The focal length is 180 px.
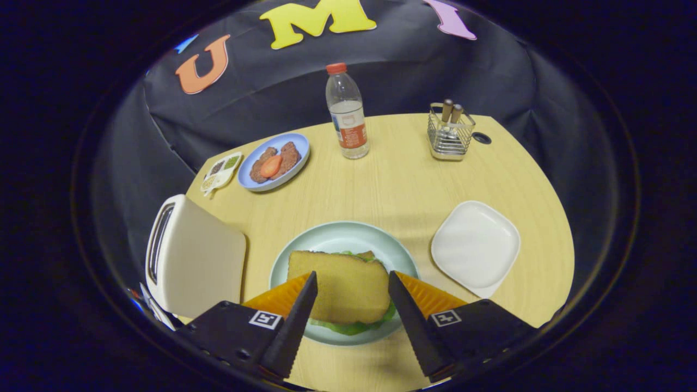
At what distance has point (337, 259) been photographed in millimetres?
172

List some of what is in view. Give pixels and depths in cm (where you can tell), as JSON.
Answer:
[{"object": "light wooden counter", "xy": [403, 179], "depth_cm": 31.7}, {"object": "clear plastic bottle", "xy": [347, 111]}, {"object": "wire utensil holder", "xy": [450, 130]}, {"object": "blue plate", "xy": [296, 142], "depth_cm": 42.9}, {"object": "white toaster", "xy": [193, 256]}, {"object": "leafy greens", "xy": [356, 325], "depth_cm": 14.7}]

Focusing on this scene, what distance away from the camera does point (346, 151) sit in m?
0.36

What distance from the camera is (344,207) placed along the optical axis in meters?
0.30

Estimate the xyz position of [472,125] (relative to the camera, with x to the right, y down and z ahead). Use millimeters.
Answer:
(212, -151, 229)

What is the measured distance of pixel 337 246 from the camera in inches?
9.55

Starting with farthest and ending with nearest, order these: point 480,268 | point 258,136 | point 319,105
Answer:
point 258,136 > point 319,105 > point 480,268

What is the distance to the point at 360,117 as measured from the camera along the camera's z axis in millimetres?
287

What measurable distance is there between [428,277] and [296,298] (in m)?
0.18

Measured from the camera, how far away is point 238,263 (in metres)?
0.23

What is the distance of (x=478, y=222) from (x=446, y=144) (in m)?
0.19

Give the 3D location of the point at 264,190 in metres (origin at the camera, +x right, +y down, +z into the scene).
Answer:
(-0.191, -0.023, 0.343)

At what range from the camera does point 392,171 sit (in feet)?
1.10

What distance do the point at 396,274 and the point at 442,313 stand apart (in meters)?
0.07

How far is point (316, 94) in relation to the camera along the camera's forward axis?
495 millimetres

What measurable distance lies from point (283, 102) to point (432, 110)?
507 mm

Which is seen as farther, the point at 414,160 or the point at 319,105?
the point at 319,105

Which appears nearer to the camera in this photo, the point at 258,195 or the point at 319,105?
the point at 258,195
